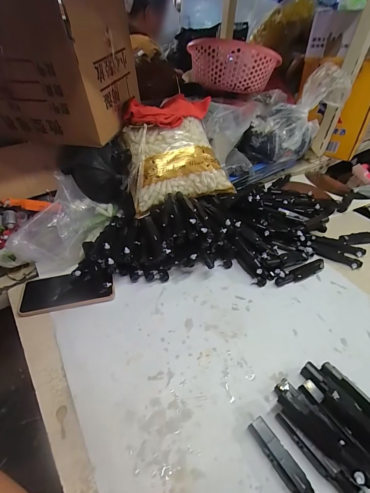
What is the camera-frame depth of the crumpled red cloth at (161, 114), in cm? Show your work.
Opposite edges: (121, 115), (209, 107)
True span across the line of sight: about 20.8 cm
Span in pixels = sqrt((209 - 121)^2 + (115 - 107)^2) = 88 px
Focal length: about 260 px
Distance = focal length * true span / span in pixels = 260 * 20.8 / 88 = 61.5 cm
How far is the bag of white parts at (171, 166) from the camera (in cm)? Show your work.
Opposite edges: (129, 189), (221, 166)
True span across the line of sight: about 21.7 cm
Span in pixels = sqrt((221 - 129)^2 + (189 - 166)^2) = 95 px
Distance = focal length * true span / span in pixels = 260 * 21.7 / 95 = 59.4 cm
